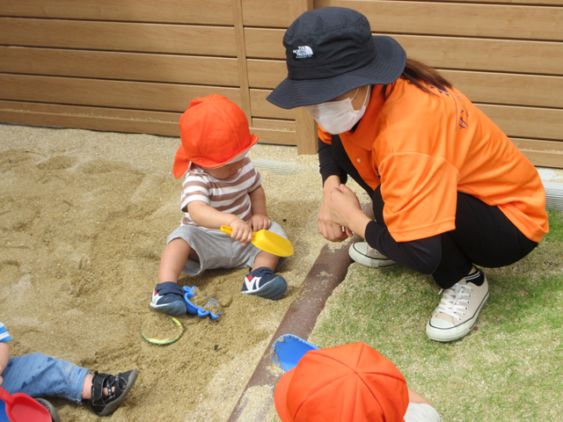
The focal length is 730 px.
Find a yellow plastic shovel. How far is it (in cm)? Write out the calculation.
Position in the image: (267, 242)
Endpoints: (221, 226), (292, 250)
Span in the image = √((292 - 221)² + (250 - 226)²) = 75 px
Physical span ≈ 21.2 cm
Depth = focal length × physical span / span in the image = 730 × 21.2 / 75 = 206.3 cm
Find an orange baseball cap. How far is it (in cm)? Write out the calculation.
Position in the image: (212, 134)
Endpoints: (173, 169), (240, 109)
Span in the image = √((240 - 173)² + (169 - 109)²) = 90 px
Physical span ≈ 24.9 cm
Depth = focal length × physical span / span in the image = 730 × 24.9 / 90 = 202.0 cm
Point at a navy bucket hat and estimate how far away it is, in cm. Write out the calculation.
Position in the image: (333, 58)
Endpoints: (268, 95), (395, 40)
Span in the image = √((395 - 268)² + (95 - 40)²) = 138 px
Physical span ≈ 28.7 cm
Depth = focal length × physical span / span in the image = 730 × 28.7 / 138 = 151.8 cm
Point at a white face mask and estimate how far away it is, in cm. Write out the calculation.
Position in the image: (338, 113)
Endpoints: (315, 120), (367, 106)
Span in the image = √((367 - 315)² + (120 - 106)²) = 54 px
Physical span ≈ 11.9 cm
Depth = focal length × physical span / span in the image = 730 × 11.9 / 54 = 160.9 cm
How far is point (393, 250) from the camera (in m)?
1.64
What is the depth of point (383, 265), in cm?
204.9
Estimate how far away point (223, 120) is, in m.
2.01
